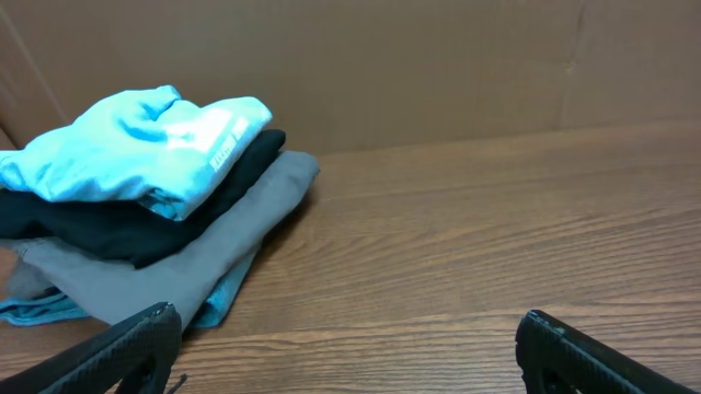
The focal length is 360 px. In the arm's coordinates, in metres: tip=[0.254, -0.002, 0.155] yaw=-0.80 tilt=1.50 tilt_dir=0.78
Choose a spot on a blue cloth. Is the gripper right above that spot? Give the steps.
Blue cloth: at (149, 149)
Spot straight below the gripper: below the image
Offset right in the image ≈ -0.188 m
Offset up in the image ≈ 0.236 m
Image right, in the arm's axes = (cos(yaw), sin(yaw)) = (cos(-0.80), sin(-0.80)) = (0.697, -0.717)
Image up, in the arm's axes = (-sin(yaw), cos(yaw)) = (0.717, 0.697)
Move = offset right × image right + offset up × image up = -0.188 × (0.697, -0.717) + 0.236 × (0.717, 0.697) = (0.038, 0.299) m
Goal = tip + move = (0.254, -0.002) + (0.038, 0.299) = (0.292, 0.297) m
Length of the move = √(0.038² + 0.299²) = 0.301 m
Lined up (within 0.02 m)? 0.301 ≥ 0.02, so no
